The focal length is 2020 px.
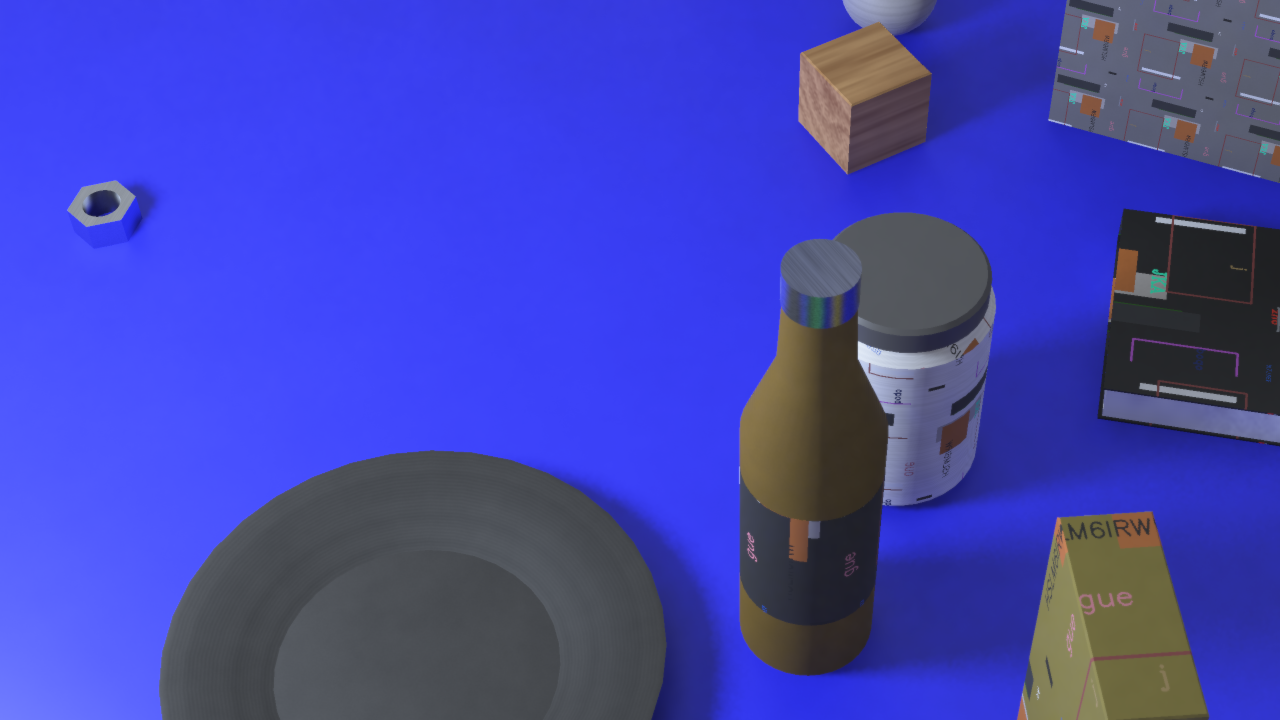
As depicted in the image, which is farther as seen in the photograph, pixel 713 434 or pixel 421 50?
pixel 421 50

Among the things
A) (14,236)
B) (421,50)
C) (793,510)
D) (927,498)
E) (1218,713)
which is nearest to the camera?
(793,510)

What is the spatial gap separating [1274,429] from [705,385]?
10.86 inches

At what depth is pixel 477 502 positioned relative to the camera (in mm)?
954

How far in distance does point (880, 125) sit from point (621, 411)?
22.5 cm

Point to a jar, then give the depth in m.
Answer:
(924, 345), 0.872 m

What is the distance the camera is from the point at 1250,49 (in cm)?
103.9

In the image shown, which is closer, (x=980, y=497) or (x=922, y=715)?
(x=922, y=715)

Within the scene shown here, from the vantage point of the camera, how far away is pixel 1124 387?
0.97m

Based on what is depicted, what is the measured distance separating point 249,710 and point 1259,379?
0.50 metres

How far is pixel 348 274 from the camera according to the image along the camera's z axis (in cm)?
107.3

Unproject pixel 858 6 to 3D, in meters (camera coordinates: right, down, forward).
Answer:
(0.125, -0.202, 1.156)

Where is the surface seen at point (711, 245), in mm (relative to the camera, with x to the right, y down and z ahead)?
(38, -61, 1078)

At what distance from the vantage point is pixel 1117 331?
996mm

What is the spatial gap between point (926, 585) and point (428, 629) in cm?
22.9

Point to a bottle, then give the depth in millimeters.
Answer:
[812, 475], 793 millimeters

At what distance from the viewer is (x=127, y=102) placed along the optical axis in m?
1.17

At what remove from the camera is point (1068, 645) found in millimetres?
743

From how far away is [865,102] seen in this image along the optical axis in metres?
1.07
